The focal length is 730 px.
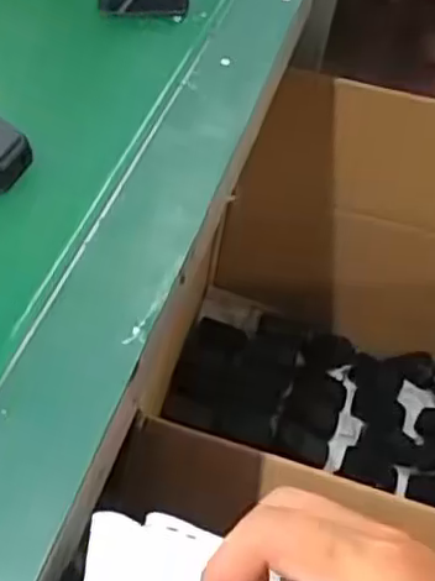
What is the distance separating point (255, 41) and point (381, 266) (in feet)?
1.11

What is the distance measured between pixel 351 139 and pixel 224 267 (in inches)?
9.10

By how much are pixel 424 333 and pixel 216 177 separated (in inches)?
23.56

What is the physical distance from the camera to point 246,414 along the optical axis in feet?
3.12

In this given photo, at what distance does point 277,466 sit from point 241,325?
1.314ft

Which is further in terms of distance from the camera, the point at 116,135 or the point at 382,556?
the point at 116,135

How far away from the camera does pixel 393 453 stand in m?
0.96

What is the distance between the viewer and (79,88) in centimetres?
115.0

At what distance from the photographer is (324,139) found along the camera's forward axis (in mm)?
813

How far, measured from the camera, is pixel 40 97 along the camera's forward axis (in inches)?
45.25

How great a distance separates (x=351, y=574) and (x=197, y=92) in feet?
1.01

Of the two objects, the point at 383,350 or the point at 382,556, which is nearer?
the point at 382,556

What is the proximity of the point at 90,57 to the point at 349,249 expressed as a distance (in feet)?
1.66

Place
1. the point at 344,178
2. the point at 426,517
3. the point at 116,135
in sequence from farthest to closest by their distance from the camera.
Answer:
the point at 116,135
the point at 344,178
the point at 426,517

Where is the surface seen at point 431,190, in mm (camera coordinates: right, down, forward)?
(237, -113, 844)

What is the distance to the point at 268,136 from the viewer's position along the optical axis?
0.81 m

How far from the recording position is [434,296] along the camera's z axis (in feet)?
3.08

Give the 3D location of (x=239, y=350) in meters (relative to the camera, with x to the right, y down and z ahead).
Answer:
(0.027, 0.079, 1.017)

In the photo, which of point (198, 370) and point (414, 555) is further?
point (198, 370)

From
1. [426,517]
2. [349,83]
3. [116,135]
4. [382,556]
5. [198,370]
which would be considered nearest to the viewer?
[382,556]

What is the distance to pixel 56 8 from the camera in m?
1.03

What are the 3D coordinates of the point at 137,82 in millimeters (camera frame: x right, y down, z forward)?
(-126, -331, 1135)

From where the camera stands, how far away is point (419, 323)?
38.51 inches
